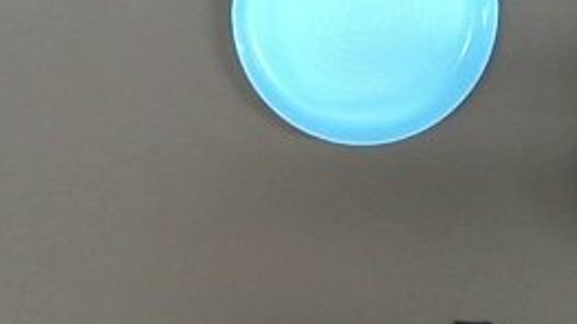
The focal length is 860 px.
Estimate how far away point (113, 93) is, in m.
0.61
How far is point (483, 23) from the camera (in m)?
0.60
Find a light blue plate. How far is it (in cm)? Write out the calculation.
Location: (364, 16)
Edges: (232, 12), (498, 12)
Size in pixels = 498 - 232 = 266 px
Physical size: about 18.8 cm
Distance = focal length * physical size / size in pixels = 860 * 18.8 / 266 = 60.8 cm
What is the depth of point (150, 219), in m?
0.63
